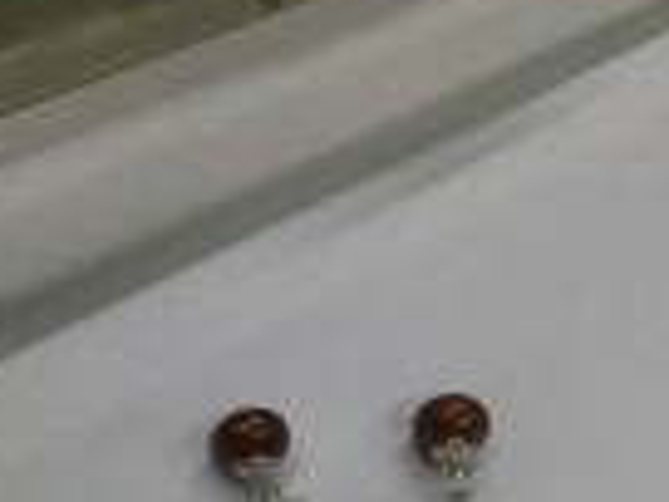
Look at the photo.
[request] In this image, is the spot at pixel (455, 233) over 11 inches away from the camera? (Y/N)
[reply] N
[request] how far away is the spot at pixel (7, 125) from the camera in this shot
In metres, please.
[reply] It's about 0.193 metres away.
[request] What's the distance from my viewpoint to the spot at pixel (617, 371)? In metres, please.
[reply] Its depth is about 0.179 metres.
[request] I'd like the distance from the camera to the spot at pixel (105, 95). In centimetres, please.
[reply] It's roughly 20.4 centimetres from the lens.
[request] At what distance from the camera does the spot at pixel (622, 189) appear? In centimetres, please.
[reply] Approximately 21.2 centimetres.
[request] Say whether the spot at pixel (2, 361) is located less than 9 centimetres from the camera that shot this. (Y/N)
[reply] N
